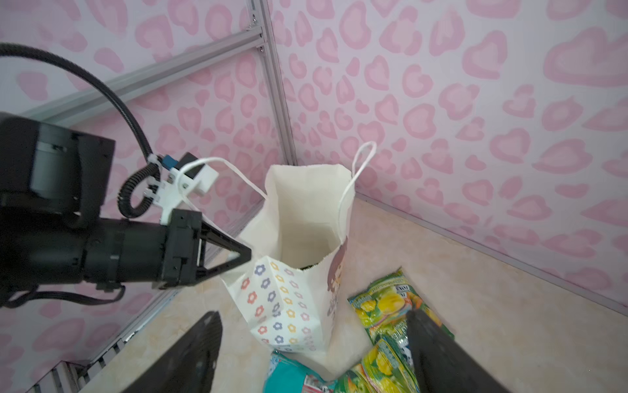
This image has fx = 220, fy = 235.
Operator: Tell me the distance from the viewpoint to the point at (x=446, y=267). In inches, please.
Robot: 19.7 in
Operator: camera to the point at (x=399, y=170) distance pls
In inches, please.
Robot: 22.3 in
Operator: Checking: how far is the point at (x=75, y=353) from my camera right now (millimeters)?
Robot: 480 mm
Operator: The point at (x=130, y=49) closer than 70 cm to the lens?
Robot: yes
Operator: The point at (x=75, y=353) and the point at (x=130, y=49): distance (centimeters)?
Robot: 60.4 cm
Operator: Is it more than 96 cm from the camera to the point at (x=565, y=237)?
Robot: no
